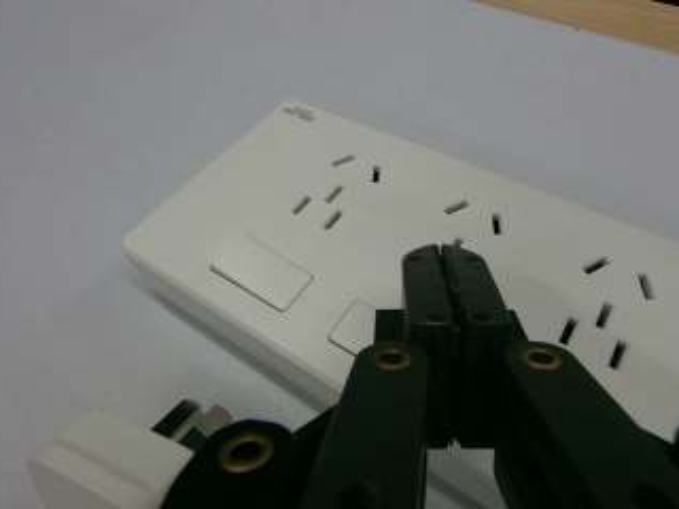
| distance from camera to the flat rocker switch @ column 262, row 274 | 13 cm. |
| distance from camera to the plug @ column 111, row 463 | 9 cm. |
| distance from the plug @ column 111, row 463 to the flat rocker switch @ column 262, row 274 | 6 cm. |
